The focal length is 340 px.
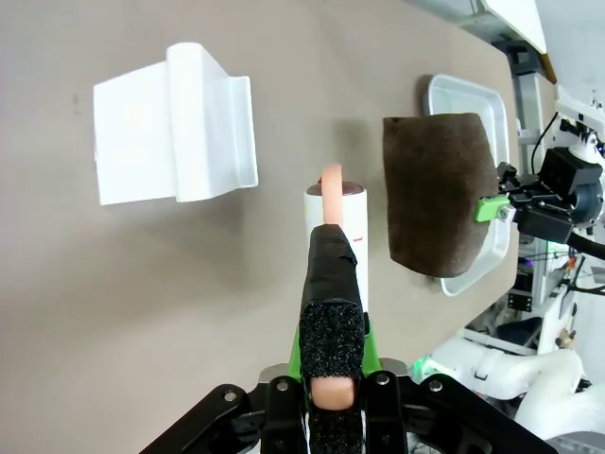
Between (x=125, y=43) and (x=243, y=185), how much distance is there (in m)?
0.177

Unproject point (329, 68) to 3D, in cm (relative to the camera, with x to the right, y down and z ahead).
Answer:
(3.1, -19.3, 37.5)

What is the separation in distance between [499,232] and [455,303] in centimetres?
21.2

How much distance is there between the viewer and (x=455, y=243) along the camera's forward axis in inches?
12.54

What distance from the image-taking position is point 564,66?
2369mm

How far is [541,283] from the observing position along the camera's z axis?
1.614 m

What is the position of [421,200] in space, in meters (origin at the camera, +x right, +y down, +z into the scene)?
(0.119, -0.031, 0.333)

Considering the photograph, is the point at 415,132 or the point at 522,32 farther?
the point at 522,32

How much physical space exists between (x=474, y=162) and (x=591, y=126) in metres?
0.168

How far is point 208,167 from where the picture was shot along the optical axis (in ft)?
0.724

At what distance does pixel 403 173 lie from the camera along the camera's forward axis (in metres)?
0.341

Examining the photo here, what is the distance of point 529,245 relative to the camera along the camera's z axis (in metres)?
1.615

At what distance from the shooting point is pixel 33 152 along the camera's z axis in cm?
21.4

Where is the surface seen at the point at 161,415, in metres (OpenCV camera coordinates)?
(-0.148, 0.192, 0.302)

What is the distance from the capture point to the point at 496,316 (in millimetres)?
2268

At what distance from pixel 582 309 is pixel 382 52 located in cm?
359.9

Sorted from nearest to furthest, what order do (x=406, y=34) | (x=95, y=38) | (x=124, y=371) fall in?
(x=95, y=38)
(x=124, y=371)
(x=406, y=34)

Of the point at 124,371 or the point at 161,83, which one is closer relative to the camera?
the point at 161,83

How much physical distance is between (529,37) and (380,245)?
98.7 cm

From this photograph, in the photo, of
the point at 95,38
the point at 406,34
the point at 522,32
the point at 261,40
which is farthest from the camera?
the point at 522,32

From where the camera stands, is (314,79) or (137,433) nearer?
(137,433)

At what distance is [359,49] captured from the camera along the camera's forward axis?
1.309 feet

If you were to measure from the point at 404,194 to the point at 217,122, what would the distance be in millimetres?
202
